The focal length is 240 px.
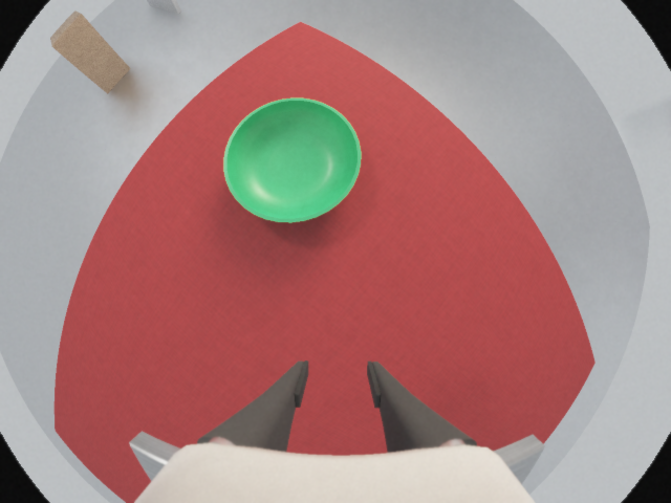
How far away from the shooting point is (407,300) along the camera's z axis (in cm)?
22.2

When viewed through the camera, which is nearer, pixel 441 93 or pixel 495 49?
pixel 441 93

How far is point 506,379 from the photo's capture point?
9.26 inches

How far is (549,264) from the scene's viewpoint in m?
0.24

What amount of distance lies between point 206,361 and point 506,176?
1.51 meters

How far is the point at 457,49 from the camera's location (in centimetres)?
106.2

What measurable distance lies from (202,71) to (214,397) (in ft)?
4.95

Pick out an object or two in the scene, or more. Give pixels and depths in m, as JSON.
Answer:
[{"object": "bowl", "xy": [291, 159], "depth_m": 0.210}]

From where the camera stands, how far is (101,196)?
2.802 feet

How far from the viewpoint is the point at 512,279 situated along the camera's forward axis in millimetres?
235

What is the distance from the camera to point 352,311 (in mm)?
217

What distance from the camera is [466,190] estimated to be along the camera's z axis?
0.756ft

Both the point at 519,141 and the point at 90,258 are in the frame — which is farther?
the point at 519,141

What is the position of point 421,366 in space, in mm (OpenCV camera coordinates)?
(93, 124, 223)

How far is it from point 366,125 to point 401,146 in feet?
0.14

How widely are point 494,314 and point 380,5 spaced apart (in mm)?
2012

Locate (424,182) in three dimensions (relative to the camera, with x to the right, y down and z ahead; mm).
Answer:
(91, -71, 226)

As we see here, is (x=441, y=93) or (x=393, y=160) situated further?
(x=441, y=93)
